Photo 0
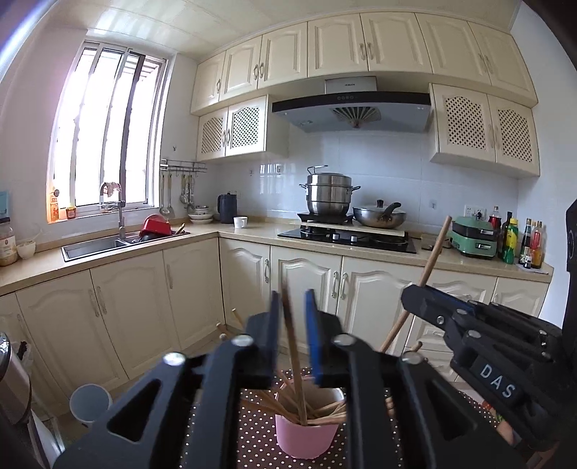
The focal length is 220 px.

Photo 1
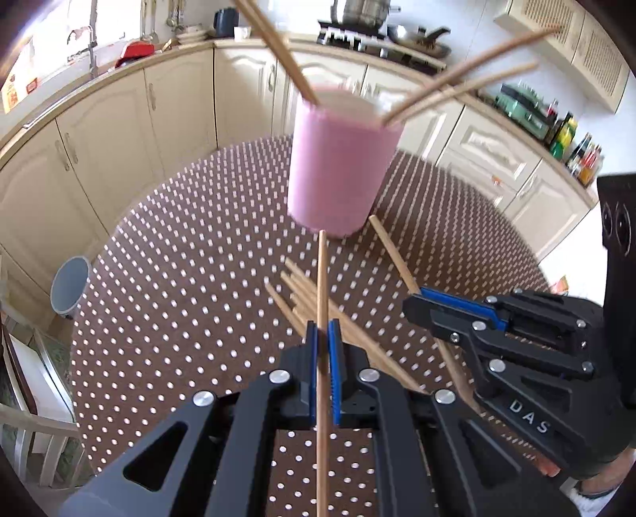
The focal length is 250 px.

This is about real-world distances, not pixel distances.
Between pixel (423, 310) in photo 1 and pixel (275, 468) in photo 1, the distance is 0.13 m.
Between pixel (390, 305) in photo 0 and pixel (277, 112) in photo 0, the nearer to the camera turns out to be pixel (390, 305) in photo 0.
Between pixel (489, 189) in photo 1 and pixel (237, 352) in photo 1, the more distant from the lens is pixel (489, 189) in photo 1.
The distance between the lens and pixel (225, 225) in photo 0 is 1.71 m.
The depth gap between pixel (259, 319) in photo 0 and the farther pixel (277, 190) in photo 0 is 1.82 m.
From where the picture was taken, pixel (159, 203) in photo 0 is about 1.61 m away.
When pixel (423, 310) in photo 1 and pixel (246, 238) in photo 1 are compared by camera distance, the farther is pixel (246, 238) in photo 1.
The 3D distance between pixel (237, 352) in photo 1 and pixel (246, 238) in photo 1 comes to 0.10 m.
